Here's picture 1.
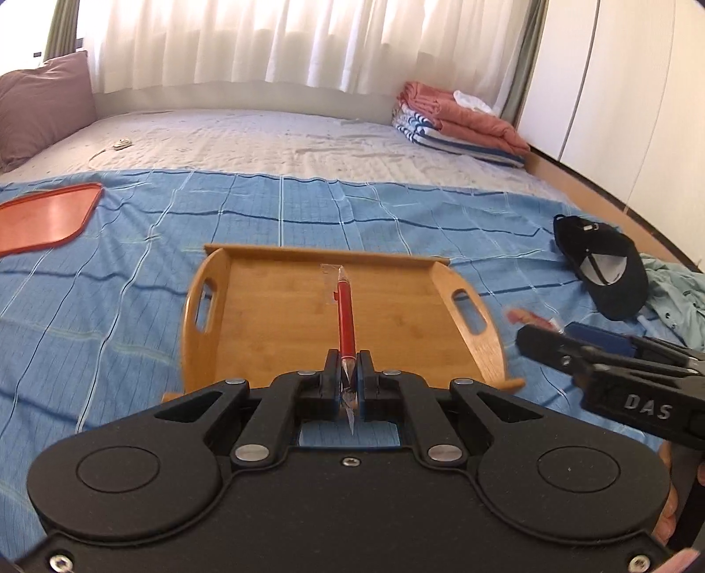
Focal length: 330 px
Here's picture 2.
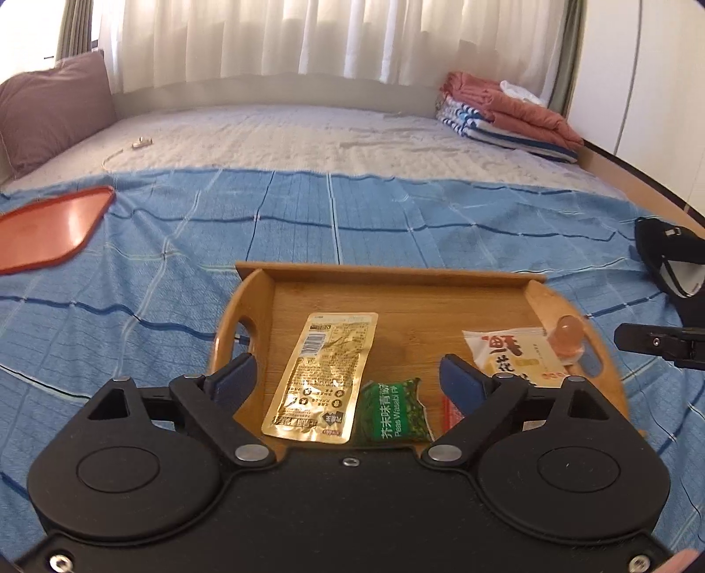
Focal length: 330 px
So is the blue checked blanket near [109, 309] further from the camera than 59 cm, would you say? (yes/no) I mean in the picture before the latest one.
No

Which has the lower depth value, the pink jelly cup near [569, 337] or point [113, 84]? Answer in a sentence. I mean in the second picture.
In the comparison between the pink jelly cup near [569, 337] and point [113, 84], the closer to the camera is the pink jelly cup near [569, 337].

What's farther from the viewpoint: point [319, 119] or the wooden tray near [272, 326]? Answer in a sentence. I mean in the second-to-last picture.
Of point [319, 119] and the wooden tray near [272, 326], the camera is farther from point [319, 119].

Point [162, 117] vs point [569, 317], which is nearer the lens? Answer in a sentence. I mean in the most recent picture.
Between point [162, 117] and point [569, 317], the one that comes first in depth is point [569, 317].

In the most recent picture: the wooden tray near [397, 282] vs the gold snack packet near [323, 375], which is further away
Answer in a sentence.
Of the wooden tray near [397, 282] and the gold snack packet near [323, 375], the more remote from the camera is the wooden tray.

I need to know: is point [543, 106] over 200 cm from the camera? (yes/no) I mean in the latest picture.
No

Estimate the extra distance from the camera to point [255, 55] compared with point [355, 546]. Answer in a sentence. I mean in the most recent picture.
From the camera, point [255, 55] is more distant than point [355, 546] by 105.7 cm.

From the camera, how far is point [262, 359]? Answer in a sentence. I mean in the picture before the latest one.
The distance from the camera to point [262, 359] is 32.2 cm.

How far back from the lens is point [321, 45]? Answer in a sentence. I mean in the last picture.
Measured from the camera, point [321, 45] is 110.3 cm away.

